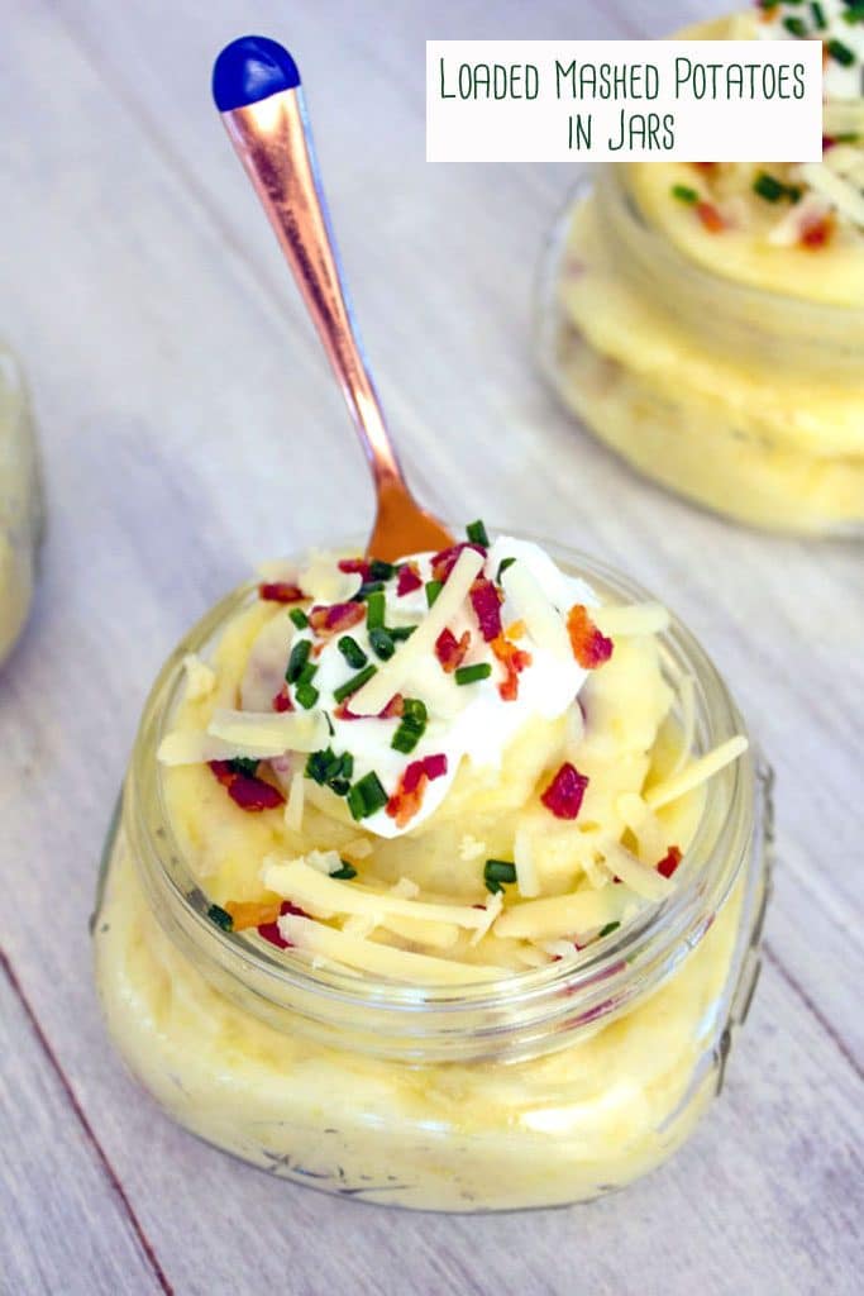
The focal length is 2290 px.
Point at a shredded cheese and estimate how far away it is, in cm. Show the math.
Position in the image: (357, 896)
Opposite edges: (263, 877), (481, 922)
Apparent span = sqrt((481 - 263)**2 + (922 - 877)**2) = 223 px
True span ~ 2.9 cm
Depth = focal length * true span / apparent span = 2290 * 2.9 / 223 = 29.8 cm
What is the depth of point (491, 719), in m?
0.303
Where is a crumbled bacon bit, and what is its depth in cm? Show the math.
Position in the image: (247, 789)
Opposite edges: (210, 767), (280, 805)
Apparent span = sqrt((280 - 210)**2 + (805 - 767)**2) = 80 px
True span ~ 1.1 cm
Depth = focal length * true span / apparent span = 2290 * 1.1 / 80 = 31.5 cm
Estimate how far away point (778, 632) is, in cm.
40.8
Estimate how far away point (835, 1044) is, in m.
0.352
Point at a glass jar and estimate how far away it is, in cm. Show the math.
Position in the image: (440, 1048)
Opposite edges: (109, 1023), (752, 991)
Apparent span = sqrt((752 - 109)**2 + (1023 - 991)**2) = 644 px
True span ~ 8.9 cm
Depth = focal length * true span / apparent span = 2290 * 8.9 / 644 = 31.6 cm
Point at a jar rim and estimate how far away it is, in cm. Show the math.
Position in the image: (519, 987)
Opposite edges: (146, 873), (741, 868)
Apparent span = sqrt((741 - 146)**2 + (873 - 868)**2) = 595 px
True span ~ 8.2 cm
Depth = focal length * true span / apparent span = 2290 * 8.2 / 595 = 31.6 cm
